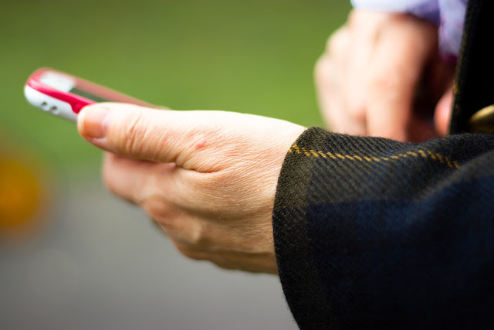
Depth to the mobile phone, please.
approx. 14.1 in
